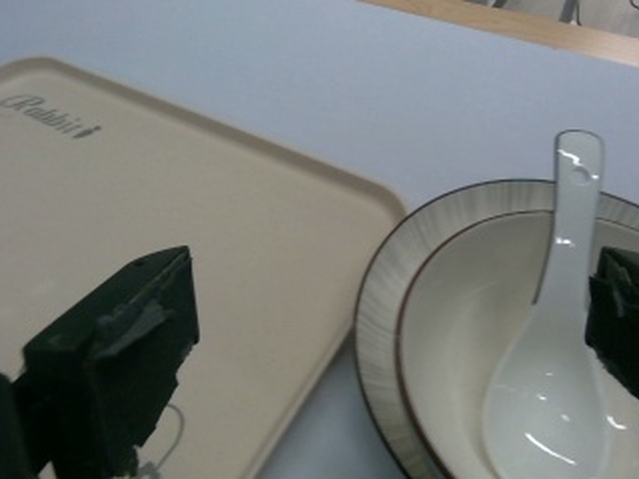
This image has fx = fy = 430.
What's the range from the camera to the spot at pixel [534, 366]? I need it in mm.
around 162mm

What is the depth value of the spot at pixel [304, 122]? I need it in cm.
around 32.2cm

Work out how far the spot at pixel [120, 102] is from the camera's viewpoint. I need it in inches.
around 13.8in

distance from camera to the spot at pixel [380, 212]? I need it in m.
around 0.257m

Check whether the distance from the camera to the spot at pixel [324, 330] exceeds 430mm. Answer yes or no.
no

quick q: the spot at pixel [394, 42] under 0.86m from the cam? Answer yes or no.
yes

